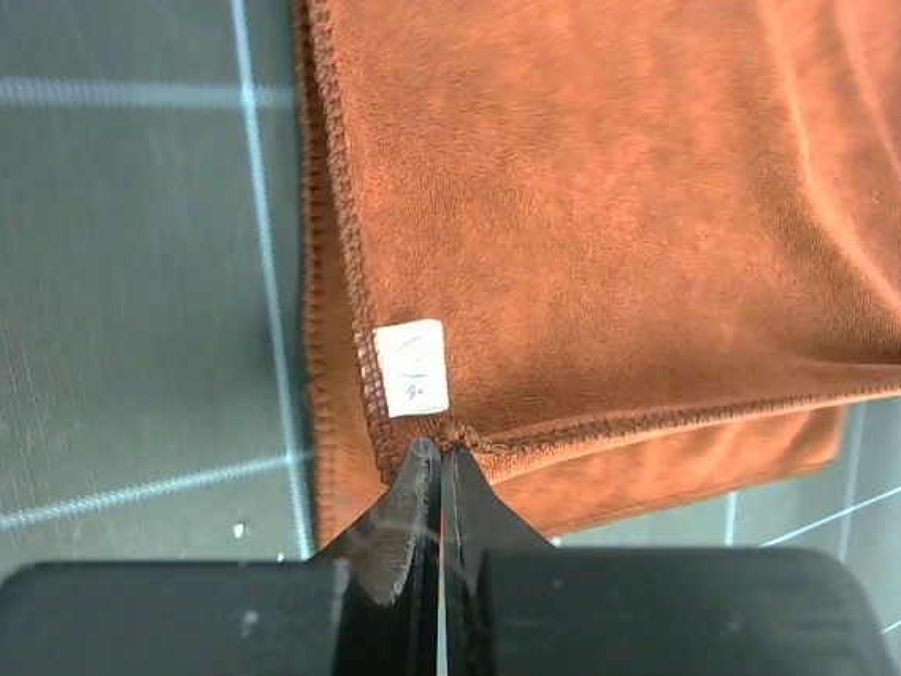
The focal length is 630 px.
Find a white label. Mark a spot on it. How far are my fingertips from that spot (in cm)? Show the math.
Where the fingertips would meet: at (441, 460), depth ≈ 14.9 cm
White label: at (410, 348), depth ≈ 18.8 cm
Ahead = object depth − fingertip depth = 18.8 − 14.9 = 3.9 cm
Right of the fingertips ≈ -1.0 cm
Down from the fingertips ≈ -2.9 cm
Distance = √(ahead² + right² + down²) = √(3.9² + (-1.0)² + (-2.9)²) = 5.0 cm
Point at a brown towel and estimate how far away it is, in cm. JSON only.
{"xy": [649, 205], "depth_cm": 23.9}
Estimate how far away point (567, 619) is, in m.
0.03
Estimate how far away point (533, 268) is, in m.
0.22
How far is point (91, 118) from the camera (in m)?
0.16
